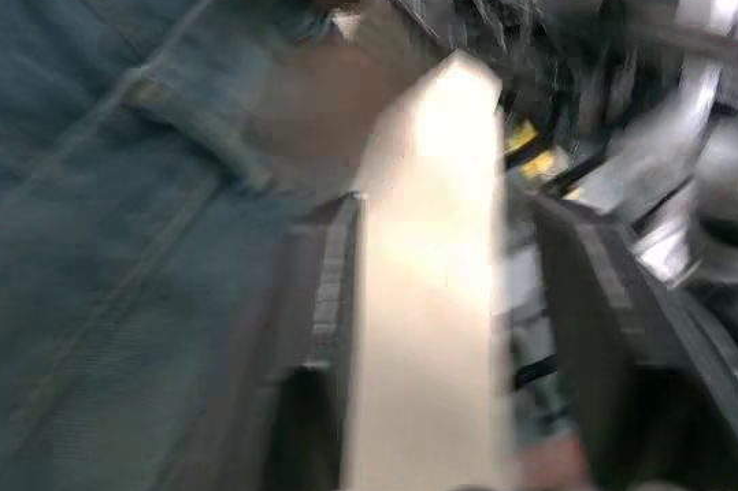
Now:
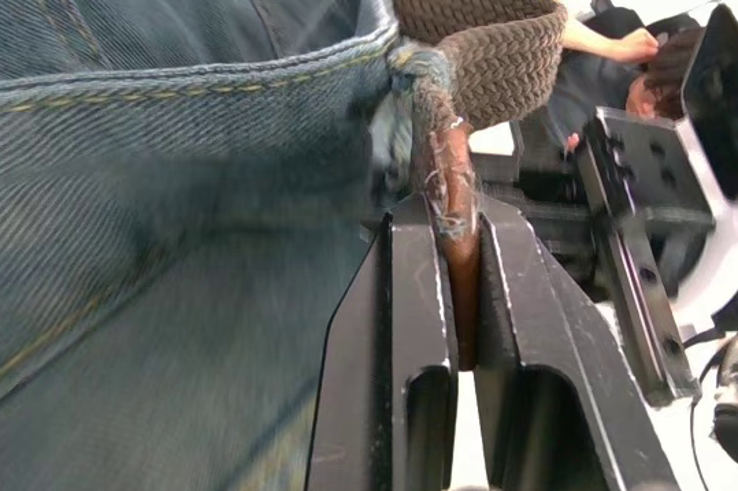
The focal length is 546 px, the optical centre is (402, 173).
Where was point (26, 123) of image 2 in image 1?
out of view
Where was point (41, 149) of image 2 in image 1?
out of view
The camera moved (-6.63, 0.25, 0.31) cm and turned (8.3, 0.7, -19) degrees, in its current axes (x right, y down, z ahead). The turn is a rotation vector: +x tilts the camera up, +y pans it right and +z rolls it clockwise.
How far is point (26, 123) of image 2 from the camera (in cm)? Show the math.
Match in image 1: out of view, so can't triangulate
Depth ≈ 8.9 cm
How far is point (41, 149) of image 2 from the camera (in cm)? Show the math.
Match in image 1: out of view, so can't triangulate
Depth ≈ 9.5 cm
